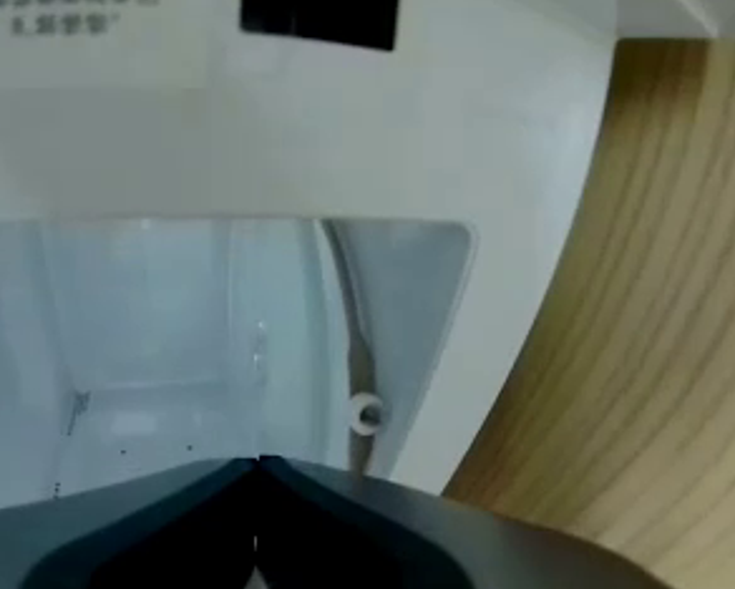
[request] Give me the depth of the plate at (187, 310).
A. 0.33 m
B. 0.15 m
[reply] A.
[request] Please determine how far apart the plate at (187, 310) and the spot at (23, 466) are.
A. 0.20 m
B. 0.40 m
[reply] A.
[request] Estimate how far from the lens the spot at (539, 207) is.
A. 0.13 m
B. 0.08 m
C. 0.21 m
[reply] B.
[request] Work out how far the spot at (376, 451) is from the camera's viewpoint.
A. 0.12 m
B. 0.17 m
[reply] A.
[request] Find the depth of the spot at (185, 388).
A. 0.62 m
B. 1.05 m
C. 1.77 m
D. 0.37 m
[reply] D.
[request] I'd like to know which is nearer the camera: the spot at (217, 451) or the spot at (499, 227).
A. the spot at (499, 227)
B. the spot at (217, 451)
[reply] A.
[request] Compared with the spot at (23, 466), is the spot at (509, 182) closer to the camera?
A. No
B. Yes
[reply] B.
[request] Measure the spot at (509, 182) to the spot at (217, 451), straight line.
A. 0.35 m
B. 0.22 m
C. 0.87 m
D. 0.55 m
[reply] A.
